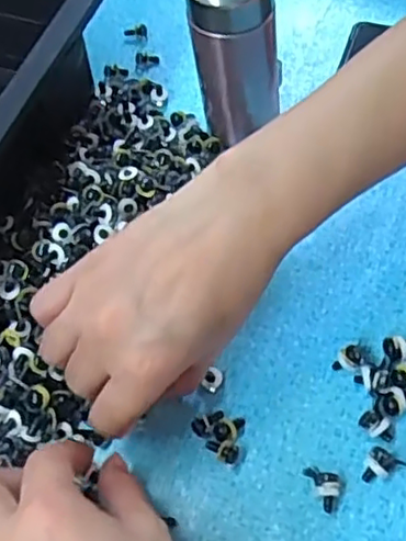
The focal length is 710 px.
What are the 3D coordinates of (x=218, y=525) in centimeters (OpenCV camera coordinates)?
(0.8, 12.3, 35.9)

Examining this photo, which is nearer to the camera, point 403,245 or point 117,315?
point 117,315

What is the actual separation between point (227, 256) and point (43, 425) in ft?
0.462

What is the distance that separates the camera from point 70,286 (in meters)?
0.338

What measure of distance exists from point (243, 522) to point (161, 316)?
0.120 m

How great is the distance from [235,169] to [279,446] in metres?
0.150

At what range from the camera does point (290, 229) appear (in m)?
0.316

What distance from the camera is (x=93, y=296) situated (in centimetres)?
32.4

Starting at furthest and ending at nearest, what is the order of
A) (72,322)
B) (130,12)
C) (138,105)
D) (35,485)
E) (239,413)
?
(130,12), (138,105), (239,413), (72,322), (35,485)

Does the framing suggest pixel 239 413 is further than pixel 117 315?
Yes

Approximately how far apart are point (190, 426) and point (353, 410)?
8.6 centimetres

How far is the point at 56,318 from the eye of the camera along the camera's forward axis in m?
0.338

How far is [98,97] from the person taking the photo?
49.3cm

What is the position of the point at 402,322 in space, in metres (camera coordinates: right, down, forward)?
(0.111, 0.029, 0.397)

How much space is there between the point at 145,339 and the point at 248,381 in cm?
10.2

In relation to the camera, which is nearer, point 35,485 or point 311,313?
point 35,485

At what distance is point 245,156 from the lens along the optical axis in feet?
1.035

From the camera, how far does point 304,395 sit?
1.259ft

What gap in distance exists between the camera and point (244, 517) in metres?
0.359

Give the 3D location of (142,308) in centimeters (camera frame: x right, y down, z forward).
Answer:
(-2.6, 1.6, 31.0)

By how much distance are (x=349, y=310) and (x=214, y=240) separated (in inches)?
5.01

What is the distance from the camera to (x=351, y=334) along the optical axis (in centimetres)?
39.6

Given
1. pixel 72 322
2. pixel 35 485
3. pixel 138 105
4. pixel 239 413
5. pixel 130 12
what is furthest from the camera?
pixel 130 12
